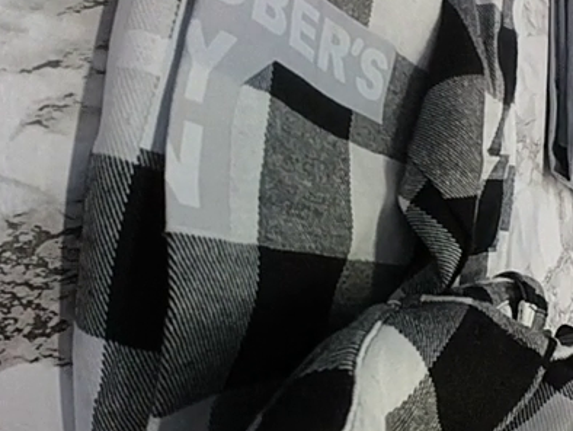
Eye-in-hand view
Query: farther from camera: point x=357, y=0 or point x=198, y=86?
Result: Point x=357, y=0 lies farther out.
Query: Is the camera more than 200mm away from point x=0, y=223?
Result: No
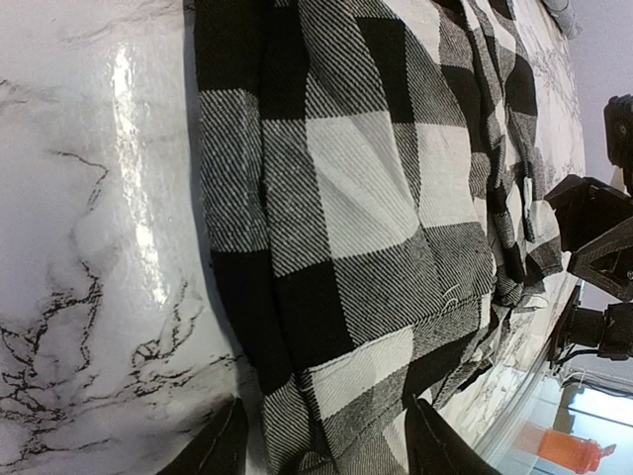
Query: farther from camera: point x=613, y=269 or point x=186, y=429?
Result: Point x=613, y=269 lies farther out.
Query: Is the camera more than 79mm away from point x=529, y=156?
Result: Yes
